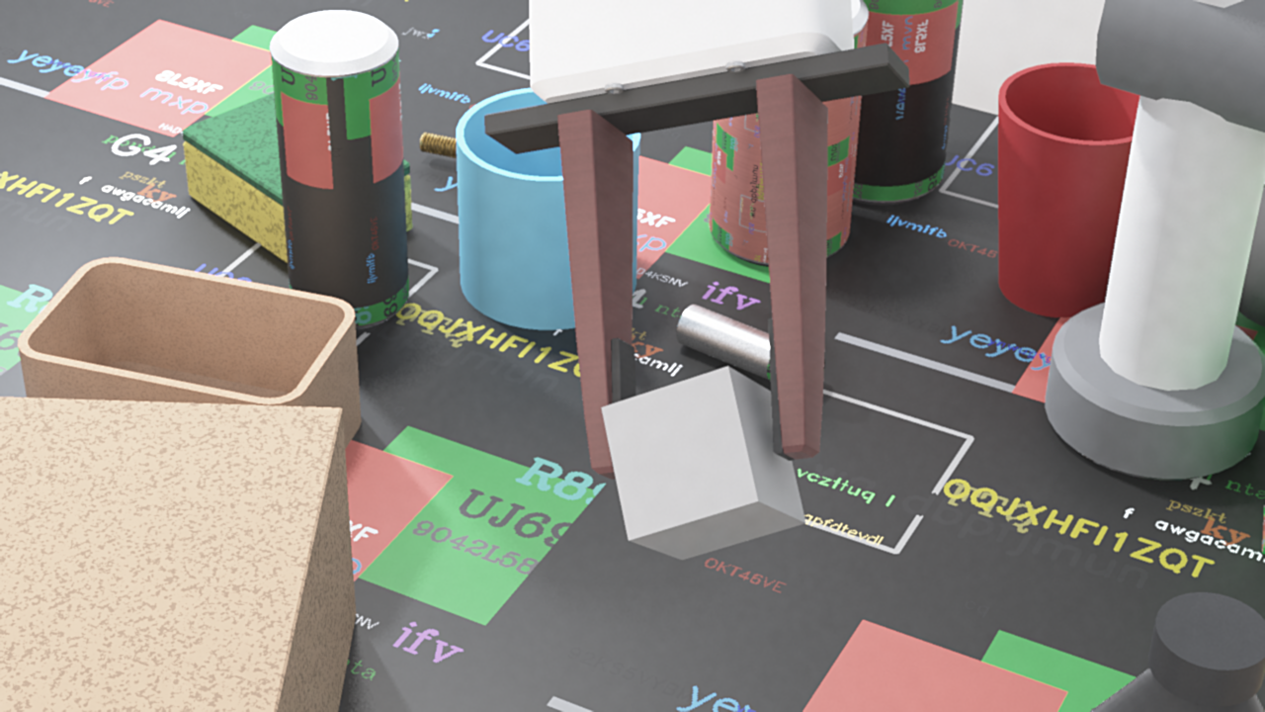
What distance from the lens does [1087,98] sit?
41.05 inches

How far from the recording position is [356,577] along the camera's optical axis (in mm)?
894

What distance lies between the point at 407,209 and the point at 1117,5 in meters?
0.366

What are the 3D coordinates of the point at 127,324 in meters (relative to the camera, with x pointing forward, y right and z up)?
(0.988, -0.215, 0.013)

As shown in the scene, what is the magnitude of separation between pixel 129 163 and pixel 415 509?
0.307m

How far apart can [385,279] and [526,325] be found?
0.215 ft

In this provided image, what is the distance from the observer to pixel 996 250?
1089 millimetres

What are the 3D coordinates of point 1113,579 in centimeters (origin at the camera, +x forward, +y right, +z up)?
(90.1, 18.6, -8.7)

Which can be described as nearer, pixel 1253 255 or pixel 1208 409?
pixel 1208 409

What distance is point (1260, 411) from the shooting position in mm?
952

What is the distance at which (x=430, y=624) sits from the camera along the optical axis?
34.35 inches

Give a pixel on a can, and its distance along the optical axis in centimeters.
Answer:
(342, 161), 97.1 centimeters

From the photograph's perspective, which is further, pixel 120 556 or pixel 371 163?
pixel 371 163

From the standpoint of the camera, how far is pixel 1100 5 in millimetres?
1293

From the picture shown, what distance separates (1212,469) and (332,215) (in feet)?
1.250

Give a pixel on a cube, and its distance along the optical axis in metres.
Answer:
(701,466), 0.569 metres

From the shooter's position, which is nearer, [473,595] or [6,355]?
[473,595]

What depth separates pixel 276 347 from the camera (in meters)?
0.971

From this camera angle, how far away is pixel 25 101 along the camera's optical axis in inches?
46.66
